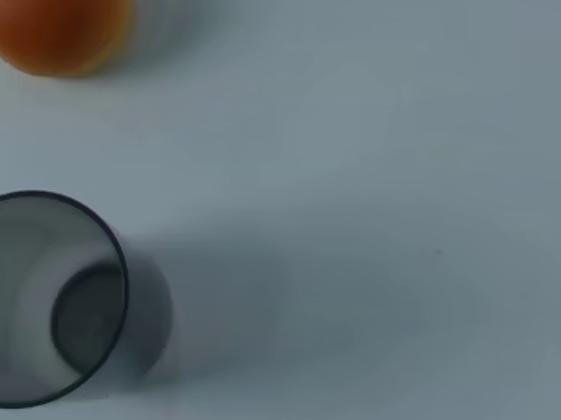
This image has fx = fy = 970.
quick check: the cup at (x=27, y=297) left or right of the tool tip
left
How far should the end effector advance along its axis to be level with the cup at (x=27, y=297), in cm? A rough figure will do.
23 centimeters
